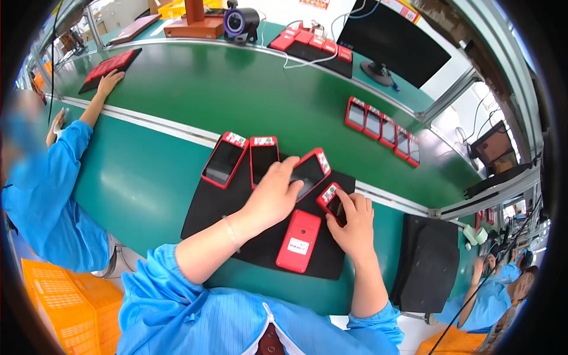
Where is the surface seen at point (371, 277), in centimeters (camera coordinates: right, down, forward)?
(17.8, 19.6, 27.1)

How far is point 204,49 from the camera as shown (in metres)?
0.714

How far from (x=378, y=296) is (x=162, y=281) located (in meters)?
0.379

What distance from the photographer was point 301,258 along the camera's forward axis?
32.6 centimetres

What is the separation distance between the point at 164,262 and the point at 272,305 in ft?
0.565

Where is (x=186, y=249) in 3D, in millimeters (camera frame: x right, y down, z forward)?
(-137, 112, 231)

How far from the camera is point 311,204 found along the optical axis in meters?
0.386

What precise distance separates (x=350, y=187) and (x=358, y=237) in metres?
0.152

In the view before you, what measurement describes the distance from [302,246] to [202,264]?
19.4cm

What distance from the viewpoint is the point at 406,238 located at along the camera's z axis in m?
0.381

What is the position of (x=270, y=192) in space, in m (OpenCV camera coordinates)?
(-0.012, 0.028, 0.278)

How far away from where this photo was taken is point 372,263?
281 mm

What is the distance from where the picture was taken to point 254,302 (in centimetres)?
21.1

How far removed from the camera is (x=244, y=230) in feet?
0.819

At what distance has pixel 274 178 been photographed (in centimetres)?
29.6

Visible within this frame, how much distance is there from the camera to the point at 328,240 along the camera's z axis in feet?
1.155

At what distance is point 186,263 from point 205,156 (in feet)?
0.835

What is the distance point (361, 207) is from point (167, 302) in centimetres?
37.0
